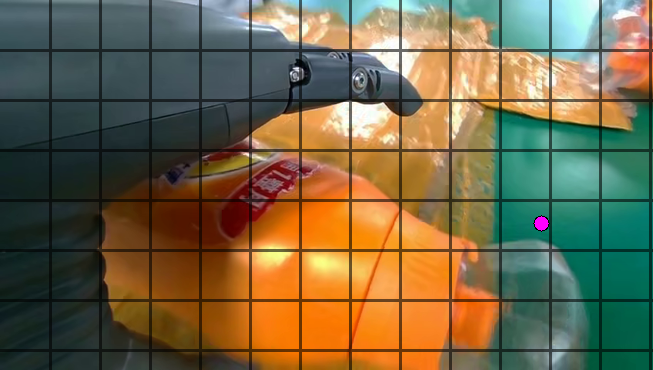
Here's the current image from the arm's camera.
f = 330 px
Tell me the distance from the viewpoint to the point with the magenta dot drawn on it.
Around 20.2 cm
